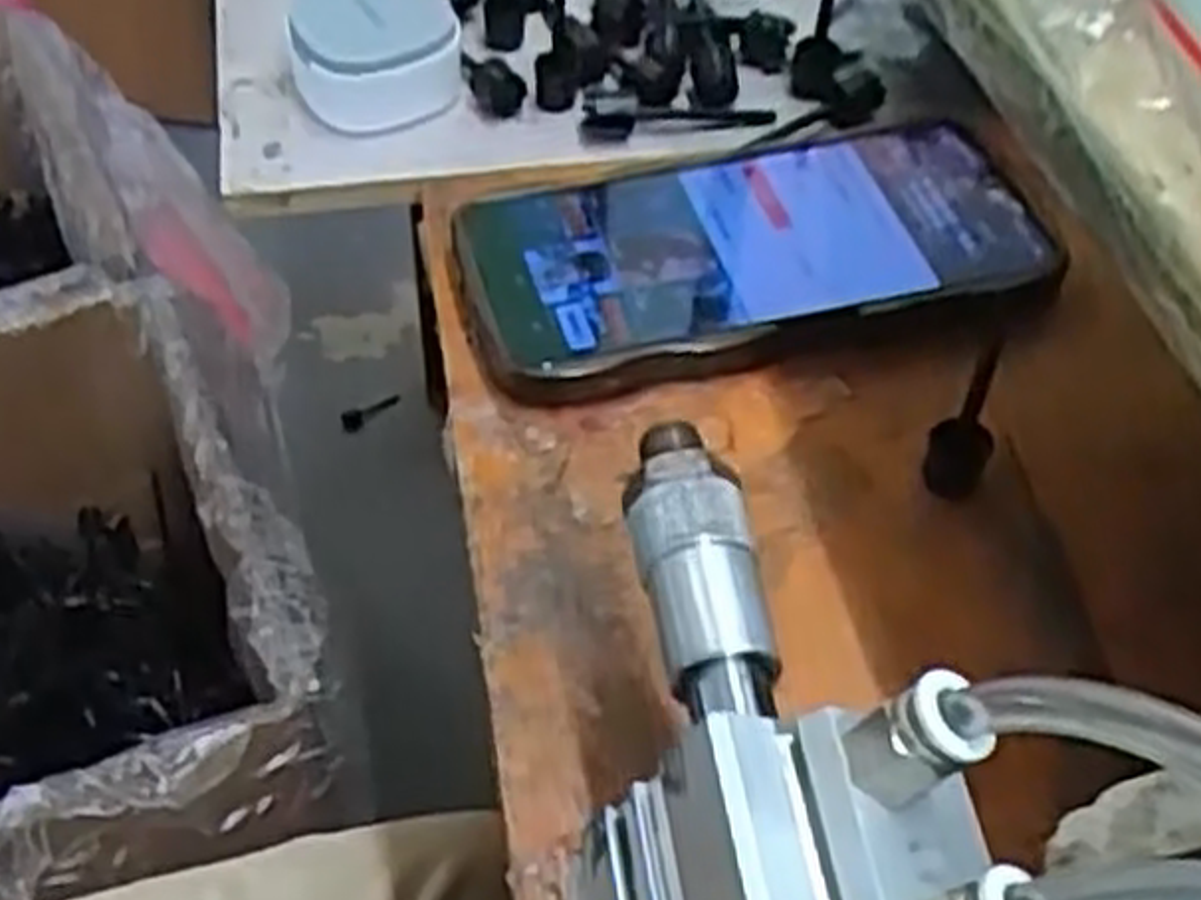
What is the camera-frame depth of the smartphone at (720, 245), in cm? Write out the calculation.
Edges: (463, 310), (1035, 210)
Actual size across the line of sight ≈ 16.9 cm
Size in the image = √((1035 − 463)² + (310 − 210)²) = 581 px
Focal length ≈ 1450 px
Depth = focal length × actual size / size in the image = 1450 × 16.9 / 581 = 42.2 cm
